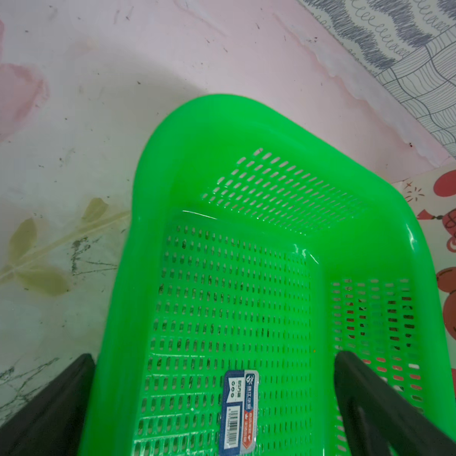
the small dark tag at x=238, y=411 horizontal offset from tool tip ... right: 1.7 cm
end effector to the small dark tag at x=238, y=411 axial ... 5.0 cm
